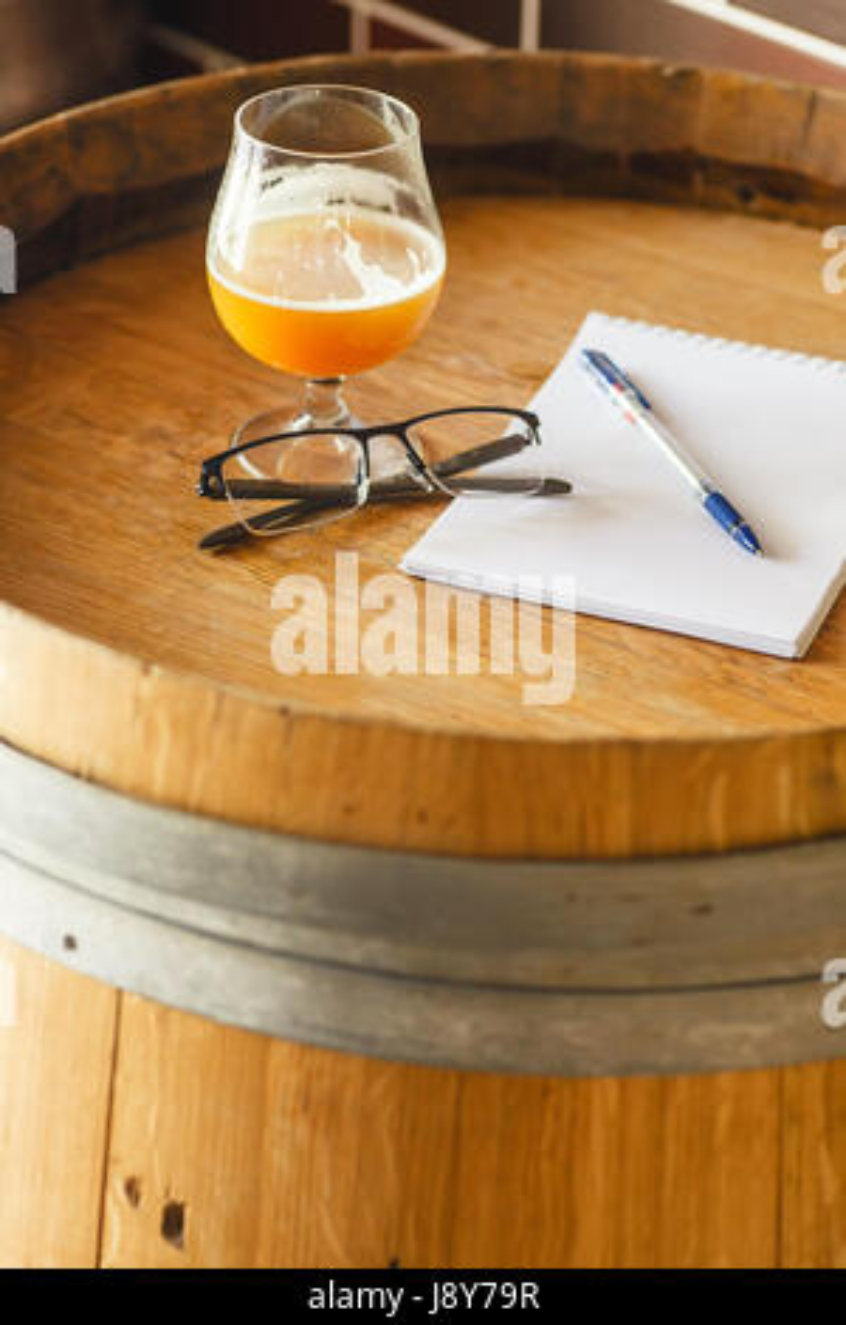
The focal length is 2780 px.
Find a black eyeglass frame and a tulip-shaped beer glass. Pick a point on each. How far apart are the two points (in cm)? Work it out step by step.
Black eyeglass frame: pixel (365, 441), depth ≈ 109.4 cm
Tulip-shaped beer glass: pixel (322, 243), depth ≈ 110.1 cm
Gap in the image plane ≈ 8.1 cm
Depth gap = 110.1 - 109.4 = 0.7 cm
Total distance = sqrt(gap in the image plane^2 + depth gap^2) = sqrt(8.1^2 + 0.7^2) = 8.1 cm
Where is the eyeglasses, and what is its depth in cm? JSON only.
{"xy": [373, 469], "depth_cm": 112.0}
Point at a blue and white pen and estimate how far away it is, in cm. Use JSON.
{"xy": [669, 446], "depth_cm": 111.6}
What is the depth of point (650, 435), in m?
1.13
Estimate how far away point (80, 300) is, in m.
1.25
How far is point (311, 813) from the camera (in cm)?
92.1
